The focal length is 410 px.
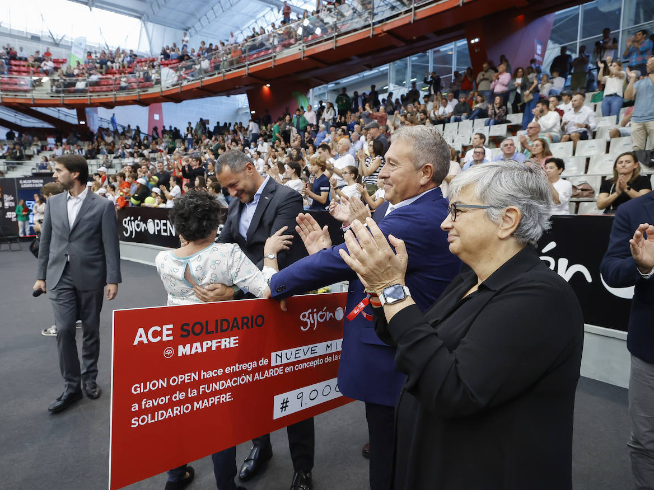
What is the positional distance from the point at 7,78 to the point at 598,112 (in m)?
27.4

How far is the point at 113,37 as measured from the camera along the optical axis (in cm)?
2836

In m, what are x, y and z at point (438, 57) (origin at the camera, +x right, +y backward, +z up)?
(5.30, -19.88, 8.95)

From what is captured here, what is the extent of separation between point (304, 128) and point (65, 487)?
14.5 meters

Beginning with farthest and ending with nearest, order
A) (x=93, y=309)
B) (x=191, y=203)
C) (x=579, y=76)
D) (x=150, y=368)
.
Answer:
(x=579, y=76) → (x=93, y=309) → (x=191, y=203) → (x=150, y=368)

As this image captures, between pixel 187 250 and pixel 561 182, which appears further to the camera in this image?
pixel 561 182

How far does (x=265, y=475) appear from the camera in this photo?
2.53 m

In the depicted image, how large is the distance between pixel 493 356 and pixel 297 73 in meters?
19.7

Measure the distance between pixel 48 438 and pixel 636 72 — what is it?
958 cm

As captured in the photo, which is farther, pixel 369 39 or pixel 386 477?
pixel 369 39

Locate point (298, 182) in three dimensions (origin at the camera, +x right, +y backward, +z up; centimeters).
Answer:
(-50, -704, 109)

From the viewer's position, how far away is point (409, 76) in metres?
20.6

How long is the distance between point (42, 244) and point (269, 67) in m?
16.1

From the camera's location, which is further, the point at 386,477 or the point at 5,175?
the point at 5,175

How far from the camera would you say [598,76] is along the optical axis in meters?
9.11

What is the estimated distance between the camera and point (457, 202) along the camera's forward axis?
1.20 meters

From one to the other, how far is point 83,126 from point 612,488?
30.4m

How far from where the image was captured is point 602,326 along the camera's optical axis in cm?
370

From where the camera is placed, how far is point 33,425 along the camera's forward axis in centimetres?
299

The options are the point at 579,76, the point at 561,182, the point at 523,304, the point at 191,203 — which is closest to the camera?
the point at 523,304

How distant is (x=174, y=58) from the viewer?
2495 cm

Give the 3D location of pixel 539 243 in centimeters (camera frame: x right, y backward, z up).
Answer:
(212, -423, 2)

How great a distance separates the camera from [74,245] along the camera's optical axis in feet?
10.8
